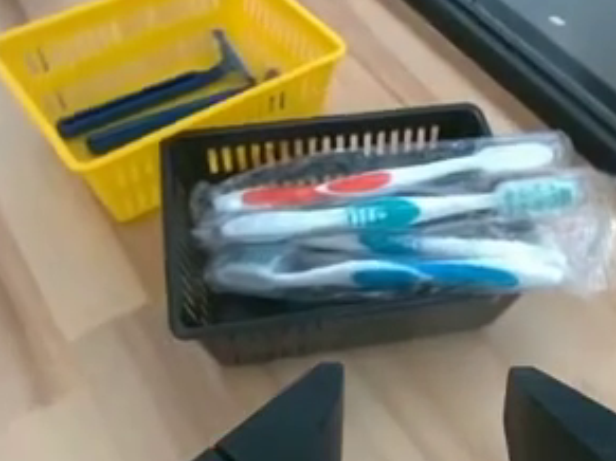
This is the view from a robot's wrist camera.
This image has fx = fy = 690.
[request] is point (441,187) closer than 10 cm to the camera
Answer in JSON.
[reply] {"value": false}
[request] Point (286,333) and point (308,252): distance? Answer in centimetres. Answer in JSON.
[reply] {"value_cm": 4.1}
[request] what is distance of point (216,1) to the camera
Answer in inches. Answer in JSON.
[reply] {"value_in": 16.8}
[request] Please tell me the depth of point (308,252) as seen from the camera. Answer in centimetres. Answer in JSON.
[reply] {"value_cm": 30.6}
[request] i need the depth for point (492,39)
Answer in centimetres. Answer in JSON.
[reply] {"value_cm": 43.8}
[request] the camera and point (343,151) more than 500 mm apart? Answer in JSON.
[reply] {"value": false}
